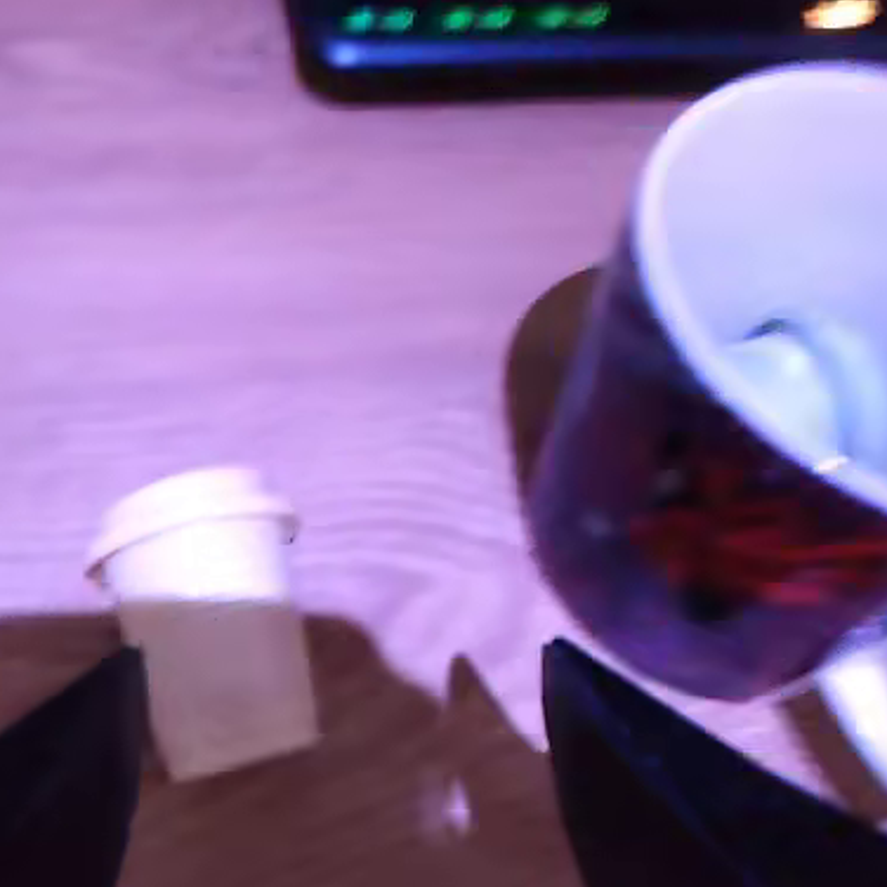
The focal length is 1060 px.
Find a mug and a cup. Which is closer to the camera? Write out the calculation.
Mug: at (791, 461), depth: about 12.9 cm
Cup: at (187, 555), depth: about 16.7 cm
Comparison: 12.9 < 16.7
Closer to the camera: mug
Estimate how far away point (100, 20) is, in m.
0.274
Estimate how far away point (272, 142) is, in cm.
25.7
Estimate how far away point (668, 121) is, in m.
0.275
